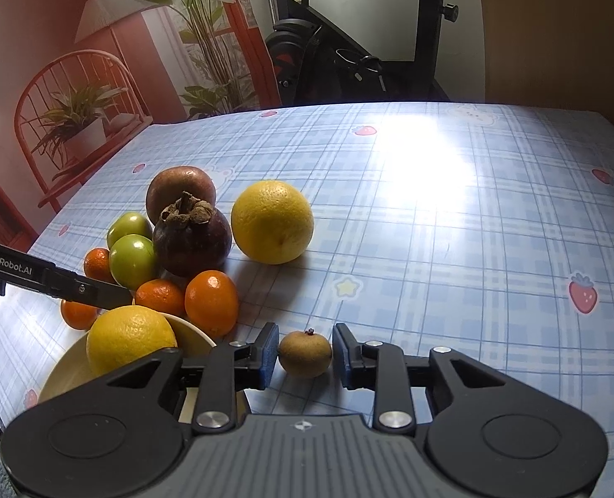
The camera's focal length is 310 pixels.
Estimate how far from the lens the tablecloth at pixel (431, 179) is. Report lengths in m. Somewhere near 0.246 metres.
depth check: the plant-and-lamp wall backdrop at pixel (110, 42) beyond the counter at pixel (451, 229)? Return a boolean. True
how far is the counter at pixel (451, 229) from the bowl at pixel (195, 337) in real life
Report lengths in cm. About 18.1 centimetres.
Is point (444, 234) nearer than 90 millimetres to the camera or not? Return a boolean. False
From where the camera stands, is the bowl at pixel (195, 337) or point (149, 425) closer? Point (149, 425), it seems.
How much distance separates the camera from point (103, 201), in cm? It's 38.8 centimetres away.
